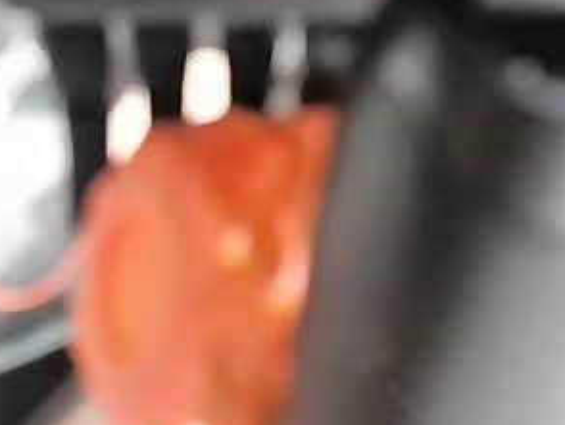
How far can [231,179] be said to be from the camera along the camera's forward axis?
11.1cm

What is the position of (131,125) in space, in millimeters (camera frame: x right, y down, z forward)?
(-34, -20, 129)

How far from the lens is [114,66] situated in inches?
5.13

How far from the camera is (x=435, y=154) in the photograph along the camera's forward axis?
0.05m

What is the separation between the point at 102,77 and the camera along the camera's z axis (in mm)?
127

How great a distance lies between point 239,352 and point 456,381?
0.06 m

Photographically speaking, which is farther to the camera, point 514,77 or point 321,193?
point 321,193

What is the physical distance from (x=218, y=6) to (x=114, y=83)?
5.3 cm

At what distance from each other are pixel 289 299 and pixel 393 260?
0.05 m

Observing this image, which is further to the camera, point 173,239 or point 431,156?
point 173,239

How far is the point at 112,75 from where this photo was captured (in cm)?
12.8

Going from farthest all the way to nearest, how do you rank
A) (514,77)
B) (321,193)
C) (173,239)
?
(173,239) → (321,193) → (514,77)

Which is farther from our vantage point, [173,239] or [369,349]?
[173,239]

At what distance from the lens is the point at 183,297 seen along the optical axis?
0.11 metres

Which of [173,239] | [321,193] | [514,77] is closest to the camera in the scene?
[514,77]

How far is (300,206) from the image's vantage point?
0.11 meters

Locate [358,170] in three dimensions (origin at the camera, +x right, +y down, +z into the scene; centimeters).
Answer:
(0.7, -0.4, 5.6)

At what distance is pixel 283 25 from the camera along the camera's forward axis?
0.12m

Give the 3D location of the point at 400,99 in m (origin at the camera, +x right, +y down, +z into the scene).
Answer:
(0.010, -0.010, 0.050)

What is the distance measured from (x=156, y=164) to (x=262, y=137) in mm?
23

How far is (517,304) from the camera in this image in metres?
0.05
